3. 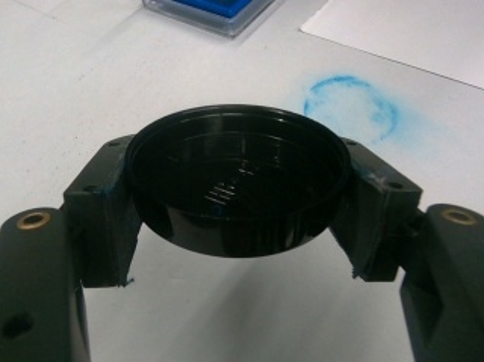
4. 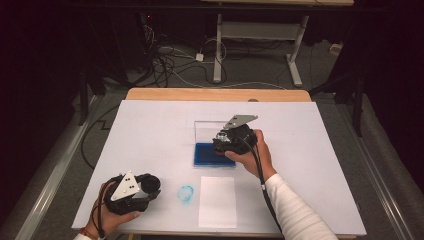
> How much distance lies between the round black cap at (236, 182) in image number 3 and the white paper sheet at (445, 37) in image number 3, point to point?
~170 millimeters
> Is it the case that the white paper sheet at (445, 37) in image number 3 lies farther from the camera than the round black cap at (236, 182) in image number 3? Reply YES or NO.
YES
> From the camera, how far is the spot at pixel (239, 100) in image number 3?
About 184 millimeters from the camera.
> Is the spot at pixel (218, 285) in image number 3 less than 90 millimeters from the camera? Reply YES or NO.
NO
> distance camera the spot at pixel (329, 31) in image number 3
Close to 208 millimeters.
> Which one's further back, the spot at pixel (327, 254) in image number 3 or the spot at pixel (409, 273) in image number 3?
I think the spot at pixel (327, 254) in image number 3.
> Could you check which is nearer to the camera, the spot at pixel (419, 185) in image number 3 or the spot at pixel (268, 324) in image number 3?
Pretty sure it's the spot at pixel (268, 324) in image number 3.
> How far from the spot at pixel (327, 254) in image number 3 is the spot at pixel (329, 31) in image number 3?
Looks like 144 millimeters.
